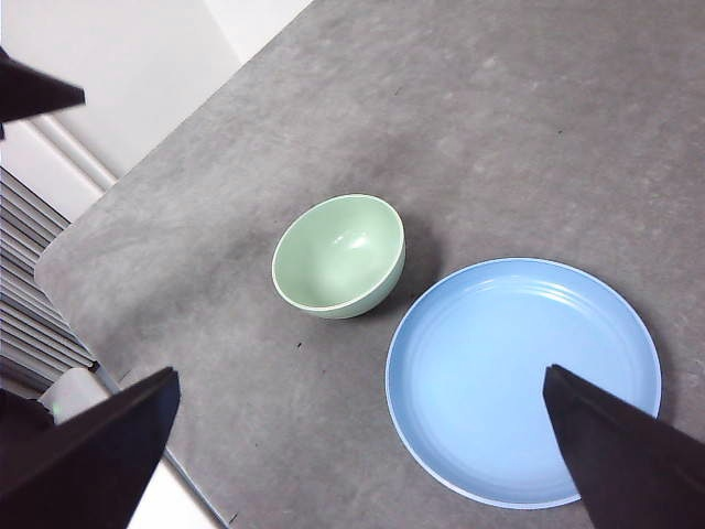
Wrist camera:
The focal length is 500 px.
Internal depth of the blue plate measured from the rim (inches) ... 0.7 inches
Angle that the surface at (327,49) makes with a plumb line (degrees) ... 90 deg
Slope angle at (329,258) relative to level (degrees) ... 16 deg
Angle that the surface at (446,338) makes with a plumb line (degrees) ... 85 deg
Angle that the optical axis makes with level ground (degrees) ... 49 deg
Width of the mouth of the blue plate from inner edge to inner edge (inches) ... 7.4 inches
